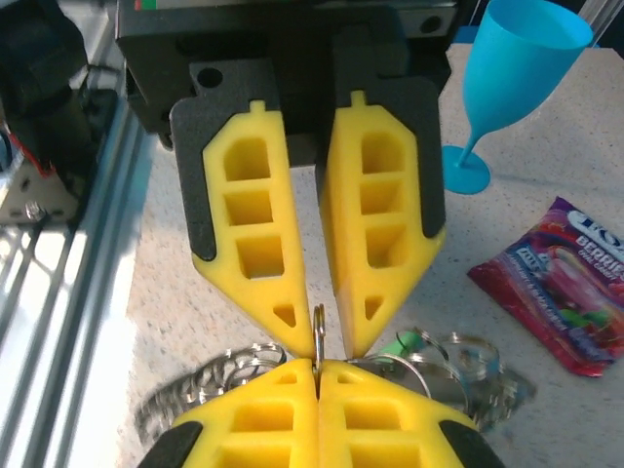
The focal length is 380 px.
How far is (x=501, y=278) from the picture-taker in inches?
13.15

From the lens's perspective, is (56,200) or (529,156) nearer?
(56,200)

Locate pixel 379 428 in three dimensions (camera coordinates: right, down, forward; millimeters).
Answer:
(13, 36, 72)

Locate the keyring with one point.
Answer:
(319, 327)

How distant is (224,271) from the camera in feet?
0.30

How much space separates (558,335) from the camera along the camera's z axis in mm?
310

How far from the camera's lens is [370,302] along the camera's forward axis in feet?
0.32

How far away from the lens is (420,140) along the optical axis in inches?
3.79

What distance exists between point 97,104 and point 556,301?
20.00 inches

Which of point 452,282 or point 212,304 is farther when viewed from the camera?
point 452,282

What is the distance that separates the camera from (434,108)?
0.10 m

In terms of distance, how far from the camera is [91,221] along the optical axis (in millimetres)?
355

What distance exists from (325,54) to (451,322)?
0.28 metres

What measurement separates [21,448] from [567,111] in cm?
68.1

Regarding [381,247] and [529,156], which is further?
[529,156]

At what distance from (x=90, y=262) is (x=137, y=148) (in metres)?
0.15

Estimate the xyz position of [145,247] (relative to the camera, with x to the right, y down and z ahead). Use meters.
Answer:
(-0.151, 0.008, 0.342)

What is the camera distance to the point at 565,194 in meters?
0.43
